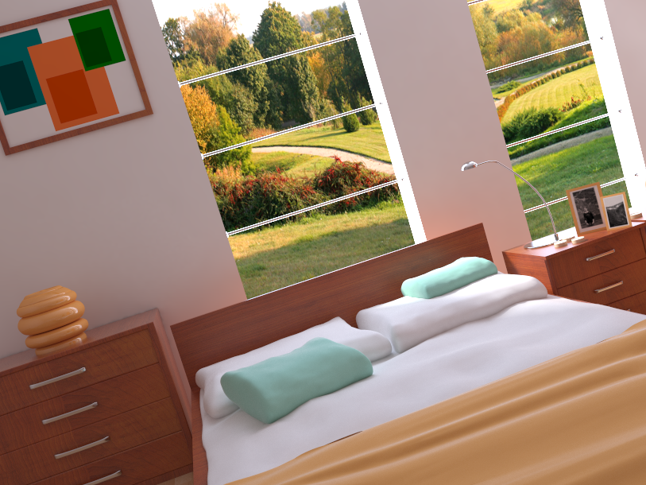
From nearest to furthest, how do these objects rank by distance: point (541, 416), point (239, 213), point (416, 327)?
point (541, 416) → point (416, 327) → point (239, 213)

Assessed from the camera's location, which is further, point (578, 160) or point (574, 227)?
point (578, 160)

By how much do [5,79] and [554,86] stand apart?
153 inches

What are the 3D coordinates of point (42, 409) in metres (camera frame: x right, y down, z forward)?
(-1.07, 0.64, 2.66)

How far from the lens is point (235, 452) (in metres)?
1.94

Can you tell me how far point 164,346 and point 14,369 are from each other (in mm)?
570

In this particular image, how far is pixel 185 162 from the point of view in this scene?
123 inches

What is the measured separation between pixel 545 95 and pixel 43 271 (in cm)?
388

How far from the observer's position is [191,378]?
2.92 meters

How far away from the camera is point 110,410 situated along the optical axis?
107 inches

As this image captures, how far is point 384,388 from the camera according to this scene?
209 cm

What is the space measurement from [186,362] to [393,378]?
1106 mm

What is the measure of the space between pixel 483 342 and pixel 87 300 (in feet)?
5.72

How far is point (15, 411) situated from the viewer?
2643 mm

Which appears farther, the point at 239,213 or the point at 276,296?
the point at 239,213

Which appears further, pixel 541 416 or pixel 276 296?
pixel 276 296

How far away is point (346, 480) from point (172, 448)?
1450 mm

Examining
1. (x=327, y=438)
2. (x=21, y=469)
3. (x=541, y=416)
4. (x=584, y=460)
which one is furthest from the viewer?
(x=21, y=469)

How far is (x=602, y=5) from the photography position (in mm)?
3493

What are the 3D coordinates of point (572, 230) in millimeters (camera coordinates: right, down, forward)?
(1076, -53, 3062)

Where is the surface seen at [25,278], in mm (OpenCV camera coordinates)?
(-1285, 156, 3013)

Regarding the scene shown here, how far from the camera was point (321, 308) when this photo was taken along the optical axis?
3010mm

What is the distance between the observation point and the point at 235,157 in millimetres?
5228
